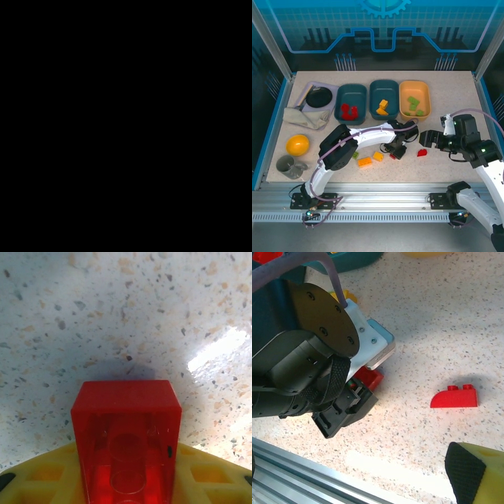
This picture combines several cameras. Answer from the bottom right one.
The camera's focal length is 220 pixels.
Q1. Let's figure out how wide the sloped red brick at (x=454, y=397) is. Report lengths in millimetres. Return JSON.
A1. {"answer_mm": 25}

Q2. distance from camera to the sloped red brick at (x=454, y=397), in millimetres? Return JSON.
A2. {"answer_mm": 236}

